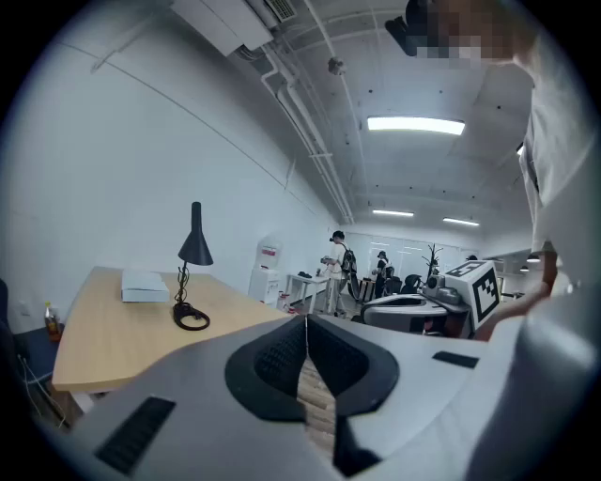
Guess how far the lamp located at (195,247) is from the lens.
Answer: about 46.2 cm
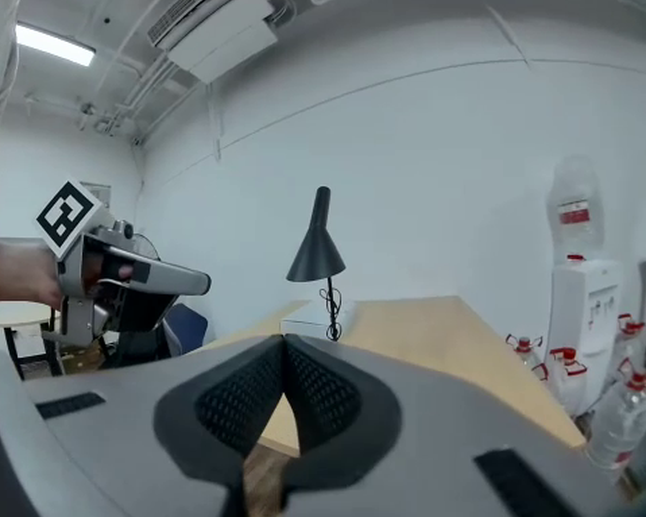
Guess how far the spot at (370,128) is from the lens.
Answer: about 115.2 cm
